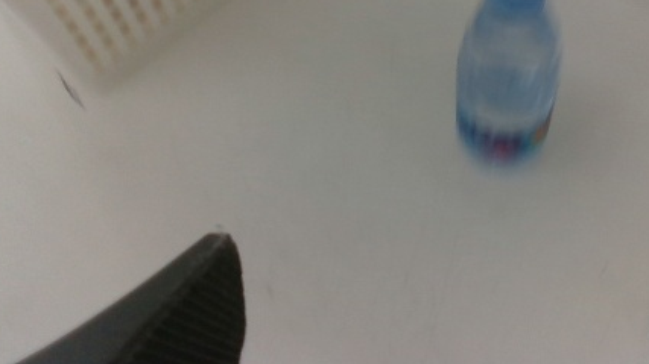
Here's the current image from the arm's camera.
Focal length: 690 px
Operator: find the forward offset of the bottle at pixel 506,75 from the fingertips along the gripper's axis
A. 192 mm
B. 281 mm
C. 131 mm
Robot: B
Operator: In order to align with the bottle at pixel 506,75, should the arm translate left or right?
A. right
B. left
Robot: A
